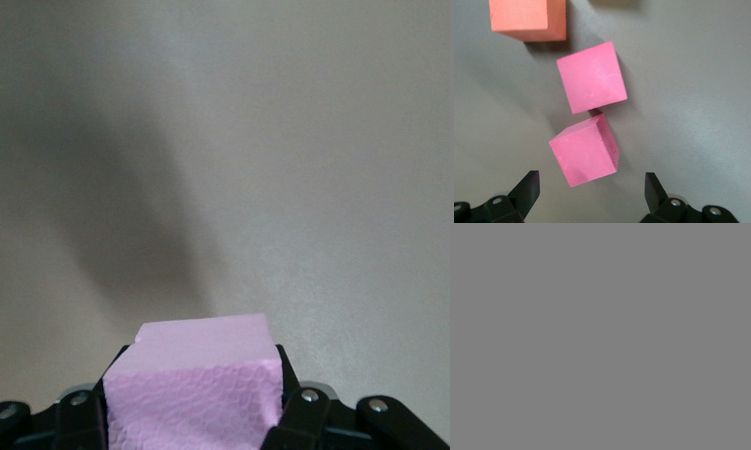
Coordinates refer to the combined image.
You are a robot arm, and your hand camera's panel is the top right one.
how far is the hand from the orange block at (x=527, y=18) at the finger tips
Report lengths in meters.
Around 0.173 m
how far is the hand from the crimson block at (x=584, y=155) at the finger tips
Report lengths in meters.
Around 0.042 m
